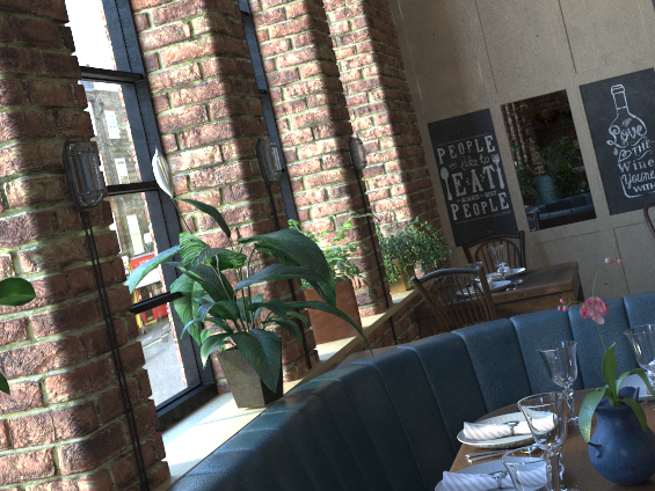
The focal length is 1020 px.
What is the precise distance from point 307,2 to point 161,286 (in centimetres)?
171

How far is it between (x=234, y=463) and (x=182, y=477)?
0.12 meters

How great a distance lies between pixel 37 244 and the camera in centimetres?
194

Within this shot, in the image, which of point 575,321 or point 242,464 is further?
point 575,321

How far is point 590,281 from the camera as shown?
6.03 metres

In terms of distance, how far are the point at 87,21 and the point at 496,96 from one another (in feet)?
11.7

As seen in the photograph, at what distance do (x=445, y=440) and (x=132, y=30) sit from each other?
1587mm

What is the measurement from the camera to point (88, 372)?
78.8 inches

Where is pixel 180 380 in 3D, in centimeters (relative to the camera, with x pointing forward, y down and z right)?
(305, 40, -44)

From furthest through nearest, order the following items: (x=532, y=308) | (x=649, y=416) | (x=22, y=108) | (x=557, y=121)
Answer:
(x=557, y=121)
(x=532, y=308)
(x=649, y=416)
(x=22, y=108)

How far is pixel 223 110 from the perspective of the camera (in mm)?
3089

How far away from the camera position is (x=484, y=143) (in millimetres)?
6099

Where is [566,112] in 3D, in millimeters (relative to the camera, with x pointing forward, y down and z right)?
(5959, -771, 1375)

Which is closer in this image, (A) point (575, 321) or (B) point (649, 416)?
(B) point (649, 416)

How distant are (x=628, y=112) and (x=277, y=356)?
12.6 feet

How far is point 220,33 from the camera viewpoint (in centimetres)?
314

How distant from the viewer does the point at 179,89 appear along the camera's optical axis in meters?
3.12

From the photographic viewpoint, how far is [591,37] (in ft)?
19.3

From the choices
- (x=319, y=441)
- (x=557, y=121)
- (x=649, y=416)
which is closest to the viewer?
(x=649, y=416)

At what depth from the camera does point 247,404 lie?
9.23ft

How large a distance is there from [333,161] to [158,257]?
1.66m

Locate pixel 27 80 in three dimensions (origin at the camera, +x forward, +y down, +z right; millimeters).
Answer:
(1986, -328, -598)
